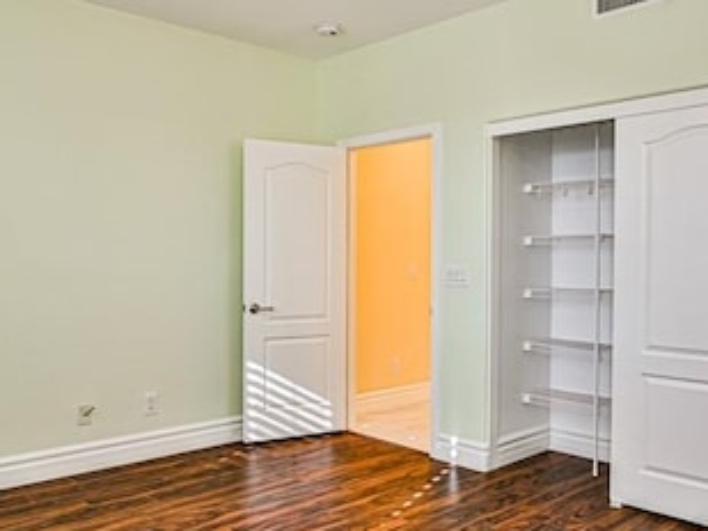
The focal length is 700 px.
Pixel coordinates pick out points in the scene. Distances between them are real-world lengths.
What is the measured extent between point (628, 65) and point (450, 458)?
8.32 ft

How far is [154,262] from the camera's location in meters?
4.47

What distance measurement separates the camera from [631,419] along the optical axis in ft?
12.5

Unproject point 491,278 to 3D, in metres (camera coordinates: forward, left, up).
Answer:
(4.38, -0.82, -0.08)

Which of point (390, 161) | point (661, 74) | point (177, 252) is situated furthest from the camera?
point (390, 161)

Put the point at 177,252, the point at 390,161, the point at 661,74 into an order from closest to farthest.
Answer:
the point at 661,74
the point at 177,252
the point at 390,161

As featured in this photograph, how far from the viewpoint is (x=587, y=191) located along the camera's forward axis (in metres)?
4.78

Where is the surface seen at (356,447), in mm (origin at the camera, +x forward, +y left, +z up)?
(4857, 1, -1262)

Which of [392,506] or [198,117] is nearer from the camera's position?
[392,506]

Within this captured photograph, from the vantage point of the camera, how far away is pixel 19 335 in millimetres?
3839

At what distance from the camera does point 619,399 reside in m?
3.85

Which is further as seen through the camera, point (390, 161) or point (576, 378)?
point (390, 161)

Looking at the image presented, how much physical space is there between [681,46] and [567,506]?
241cm

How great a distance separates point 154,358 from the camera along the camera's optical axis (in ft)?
14.6

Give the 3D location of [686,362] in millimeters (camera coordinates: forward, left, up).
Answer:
(3605, -1618, -481)

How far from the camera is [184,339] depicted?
4620 mm

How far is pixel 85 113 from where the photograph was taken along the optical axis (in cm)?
413

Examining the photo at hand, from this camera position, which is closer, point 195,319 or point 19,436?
point 19,436

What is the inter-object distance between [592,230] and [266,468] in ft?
8.58

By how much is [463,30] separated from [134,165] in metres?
2.25

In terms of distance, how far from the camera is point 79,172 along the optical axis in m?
4.10

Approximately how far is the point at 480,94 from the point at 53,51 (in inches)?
101

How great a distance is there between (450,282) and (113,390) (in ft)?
7.37
